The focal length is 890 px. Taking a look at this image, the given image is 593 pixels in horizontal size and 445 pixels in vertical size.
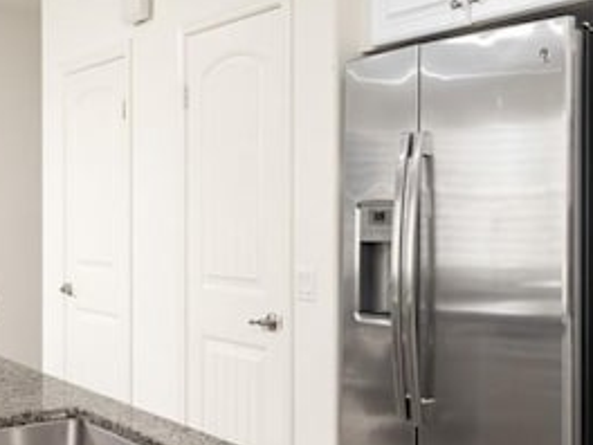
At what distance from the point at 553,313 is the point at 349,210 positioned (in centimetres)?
83

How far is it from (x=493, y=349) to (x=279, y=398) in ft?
3.34

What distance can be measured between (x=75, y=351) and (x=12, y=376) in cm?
257

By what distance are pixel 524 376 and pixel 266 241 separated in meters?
1.24

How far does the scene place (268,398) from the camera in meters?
3.10

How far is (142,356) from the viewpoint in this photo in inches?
155

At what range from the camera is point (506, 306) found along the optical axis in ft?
7.18

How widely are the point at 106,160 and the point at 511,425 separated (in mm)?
2700

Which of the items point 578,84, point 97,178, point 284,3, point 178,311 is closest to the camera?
point 578,84

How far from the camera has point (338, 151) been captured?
9.24ft

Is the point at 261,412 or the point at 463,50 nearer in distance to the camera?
the point at 463,50

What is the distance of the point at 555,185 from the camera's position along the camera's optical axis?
2.09 m

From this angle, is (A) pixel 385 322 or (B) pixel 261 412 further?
(B) pixel 261 412

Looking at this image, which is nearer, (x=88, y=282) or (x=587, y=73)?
(x=587, y=73)

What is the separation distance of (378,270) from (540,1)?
0.91 m

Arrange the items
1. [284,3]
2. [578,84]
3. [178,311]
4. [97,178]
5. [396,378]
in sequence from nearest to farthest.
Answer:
[578,84] < [396,378] < [284,3] < [178,311] < [97,178]

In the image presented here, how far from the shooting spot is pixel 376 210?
264 centimetres

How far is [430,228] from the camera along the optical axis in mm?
2410

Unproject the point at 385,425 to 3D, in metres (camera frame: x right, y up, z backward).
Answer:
(0.26, -0.59, -2.56)

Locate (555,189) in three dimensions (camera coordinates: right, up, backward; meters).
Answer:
(0.62, 0.08, -2.09)

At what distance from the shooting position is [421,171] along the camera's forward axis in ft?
7.97

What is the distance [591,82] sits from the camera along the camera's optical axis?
6.89 ft

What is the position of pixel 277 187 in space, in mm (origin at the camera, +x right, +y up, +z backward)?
(-60, 118, -3089)
